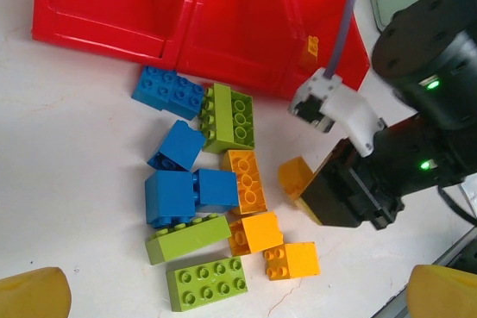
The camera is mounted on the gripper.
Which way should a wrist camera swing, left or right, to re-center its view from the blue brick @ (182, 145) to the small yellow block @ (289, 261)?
Right.
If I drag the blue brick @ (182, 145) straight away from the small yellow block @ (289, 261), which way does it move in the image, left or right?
Left.
